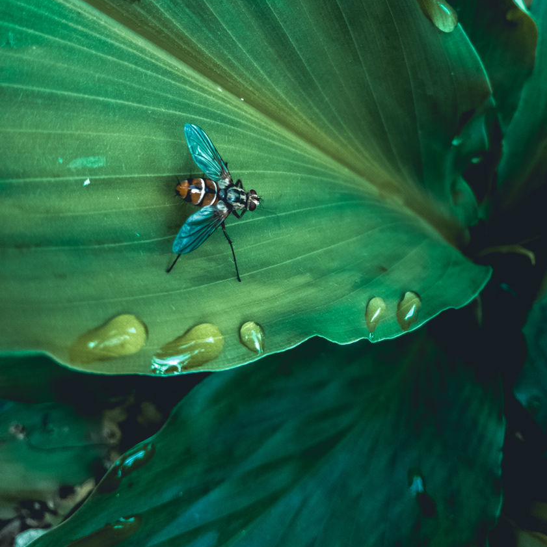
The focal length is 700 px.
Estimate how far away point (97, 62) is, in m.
0.077
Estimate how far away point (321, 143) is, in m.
0.097
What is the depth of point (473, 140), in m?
0.113
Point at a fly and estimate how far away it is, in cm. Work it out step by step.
Position in the image: (209, 196)
Edges: (204, 131), (237, 278)
Apparent span = √((237 − 204)² + (278 − 131)²) = 151 px
Real span ≈ 1.7 cm
Distance = focal length × real span ÷ apparent span = 700 × 1.7 ÷ 151 = 7.9 cm
